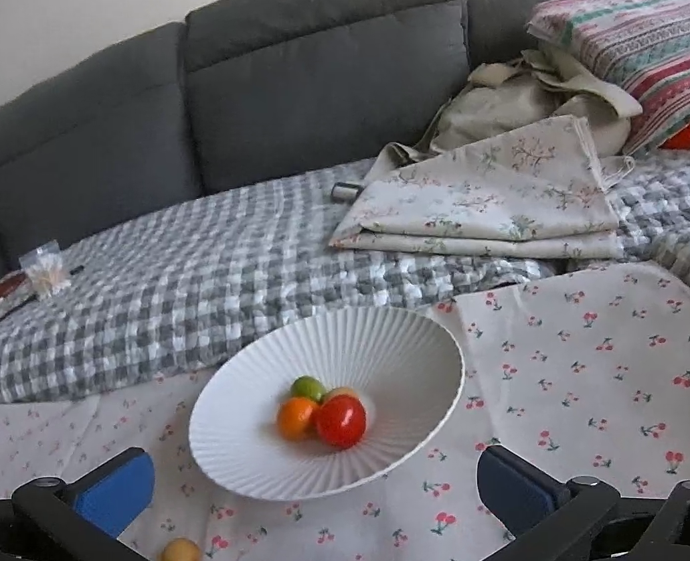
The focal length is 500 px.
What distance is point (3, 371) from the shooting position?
1.791 ft

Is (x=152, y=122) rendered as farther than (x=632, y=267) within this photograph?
Yes

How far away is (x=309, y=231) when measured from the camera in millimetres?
620

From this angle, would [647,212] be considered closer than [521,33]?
Yes

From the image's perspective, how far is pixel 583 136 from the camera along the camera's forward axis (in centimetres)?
54.3

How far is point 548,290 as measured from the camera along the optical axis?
430 mm

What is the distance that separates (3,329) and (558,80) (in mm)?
920

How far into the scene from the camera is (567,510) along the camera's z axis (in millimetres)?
74

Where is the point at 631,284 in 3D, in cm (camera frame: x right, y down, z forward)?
(25.7, -0.2, 39.7)

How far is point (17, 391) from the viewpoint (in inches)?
21.05

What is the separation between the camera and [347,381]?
1.378 ft

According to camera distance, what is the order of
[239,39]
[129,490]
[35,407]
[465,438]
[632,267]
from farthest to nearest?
[239,39] > [35,407] > [632,267] > [465,438] > [129,490]

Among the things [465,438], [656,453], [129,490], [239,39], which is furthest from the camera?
[239,39]

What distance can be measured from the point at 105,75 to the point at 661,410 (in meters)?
1.183

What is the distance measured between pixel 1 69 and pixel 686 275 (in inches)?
63.86

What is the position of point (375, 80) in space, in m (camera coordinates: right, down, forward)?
(0.059, -0.375, 0.884)

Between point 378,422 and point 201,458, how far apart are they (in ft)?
0.444

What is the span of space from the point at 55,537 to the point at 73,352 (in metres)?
0.550

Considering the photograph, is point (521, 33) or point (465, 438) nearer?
point (465, 438)

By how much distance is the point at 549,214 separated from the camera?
0.496m

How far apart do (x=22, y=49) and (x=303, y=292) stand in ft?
4.118

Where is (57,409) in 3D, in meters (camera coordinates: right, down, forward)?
(-0.346, 0.149, 0.516)

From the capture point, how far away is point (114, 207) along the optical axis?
997 mm
